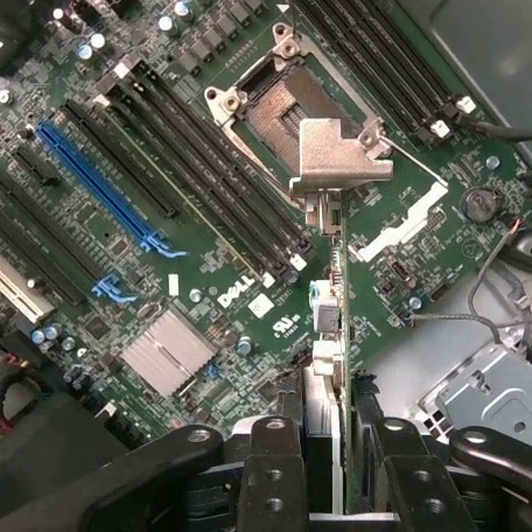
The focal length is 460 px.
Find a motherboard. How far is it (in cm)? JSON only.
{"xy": [145, 194], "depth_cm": 27.8}
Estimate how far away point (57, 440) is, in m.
0.241
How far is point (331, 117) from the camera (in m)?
0.279
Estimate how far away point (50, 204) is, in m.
0.282
